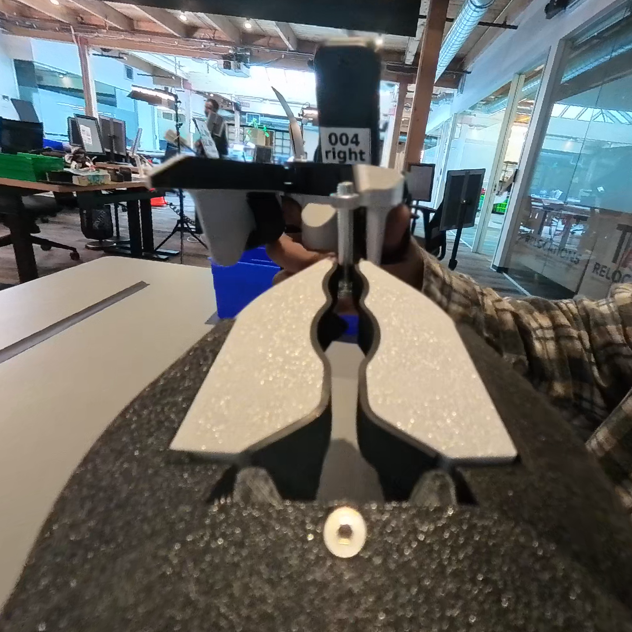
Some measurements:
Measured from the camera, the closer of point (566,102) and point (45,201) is point (45,201).
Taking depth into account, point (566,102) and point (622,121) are 0.89 metres apart.
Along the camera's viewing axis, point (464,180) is 1.68 metres out.
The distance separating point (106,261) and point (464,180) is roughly 1.60 metres.
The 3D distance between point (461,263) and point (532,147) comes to 1.48 metres.
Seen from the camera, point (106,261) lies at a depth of 0.81 metres.
